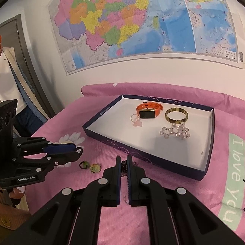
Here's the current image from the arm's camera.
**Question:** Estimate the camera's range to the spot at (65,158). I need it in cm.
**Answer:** 15.3cm

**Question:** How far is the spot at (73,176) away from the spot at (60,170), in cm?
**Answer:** 4.6cm

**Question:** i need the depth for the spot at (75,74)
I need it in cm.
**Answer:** 66.4cm

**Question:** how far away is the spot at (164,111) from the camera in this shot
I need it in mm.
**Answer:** 307mm

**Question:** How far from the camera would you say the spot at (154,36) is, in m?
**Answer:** 0.280m

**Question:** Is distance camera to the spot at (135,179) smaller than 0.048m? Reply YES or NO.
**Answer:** NO

